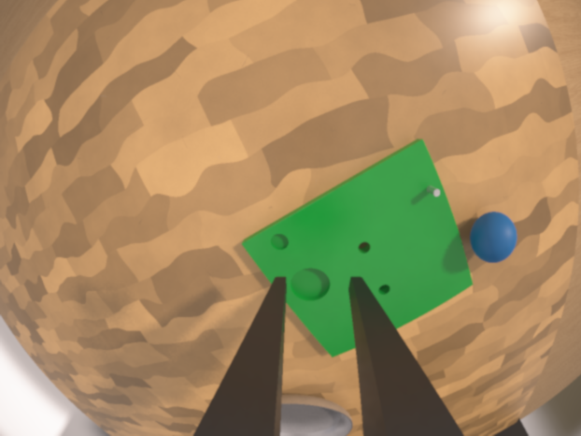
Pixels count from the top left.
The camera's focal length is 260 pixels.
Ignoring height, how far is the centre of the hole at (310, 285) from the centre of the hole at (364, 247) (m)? 0.049 m
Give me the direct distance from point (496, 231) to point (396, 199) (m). 0.079 m
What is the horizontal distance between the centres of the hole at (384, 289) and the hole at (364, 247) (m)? 0.042 m
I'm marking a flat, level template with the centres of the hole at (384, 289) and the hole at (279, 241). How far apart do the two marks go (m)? 0.089 m
